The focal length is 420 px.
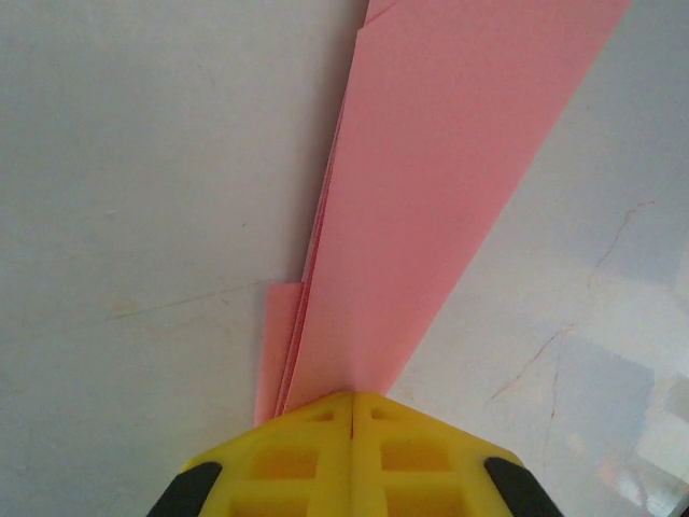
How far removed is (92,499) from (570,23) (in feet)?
0.46

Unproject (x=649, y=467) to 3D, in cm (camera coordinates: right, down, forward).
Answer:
(18.1, 12.4, 24.8)

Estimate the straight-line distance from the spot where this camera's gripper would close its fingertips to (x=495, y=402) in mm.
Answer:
58

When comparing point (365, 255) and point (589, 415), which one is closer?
point (365, 255)

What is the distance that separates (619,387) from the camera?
0.612ft

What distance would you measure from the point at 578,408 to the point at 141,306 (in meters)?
0.17

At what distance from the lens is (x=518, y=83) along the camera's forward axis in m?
0.10

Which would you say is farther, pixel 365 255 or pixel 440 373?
pixel 440 373

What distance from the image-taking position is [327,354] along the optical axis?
85mm

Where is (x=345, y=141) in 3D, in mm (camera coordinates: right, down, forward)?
(0, -21, 75)

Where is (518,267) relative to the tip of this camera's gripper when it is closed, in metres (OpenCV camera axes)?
(0.047, -0.032, 0.024)

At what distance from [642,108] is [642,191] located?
30mm

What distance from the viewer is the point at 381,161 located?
80 millimetres

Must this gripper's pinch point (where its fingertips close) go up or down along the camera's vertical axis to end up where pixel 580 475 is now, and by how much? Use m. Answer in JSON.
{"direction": "down", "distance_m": 0.062}

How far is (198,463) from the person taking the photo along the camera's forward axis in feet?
0.21

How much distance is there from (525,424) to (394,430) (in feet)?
0.31

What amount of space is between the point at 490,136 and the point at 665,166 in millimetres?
104

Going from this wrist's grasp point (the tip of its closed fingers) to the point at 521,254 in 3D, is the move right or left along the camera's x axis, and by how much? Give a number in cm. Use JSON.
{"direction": "right", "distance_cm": 4.7}

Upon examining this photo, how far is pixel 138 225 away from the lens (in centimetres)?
6.1

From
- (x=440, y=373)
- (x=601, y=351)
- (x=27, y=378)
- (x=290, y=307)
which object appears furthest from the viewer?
(x=601, y=351)

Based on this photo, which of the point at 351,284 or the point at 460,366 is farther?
the point at 460,366

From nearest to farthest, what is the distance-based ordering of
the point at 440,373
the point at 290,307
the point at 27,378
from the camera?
the point at 27,378, the point at 290,307, the point at 440,373

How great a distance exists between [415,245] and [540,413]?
0.321 ft

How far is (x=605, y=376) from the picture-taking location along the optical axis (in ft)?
0.57

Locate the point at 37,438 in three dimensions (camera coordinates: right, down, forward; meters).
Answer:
(-0.045, 0.026, 0.061)

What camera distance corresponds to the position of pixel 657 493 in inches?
10.88

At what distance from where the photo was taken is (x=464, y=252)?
0.10 m
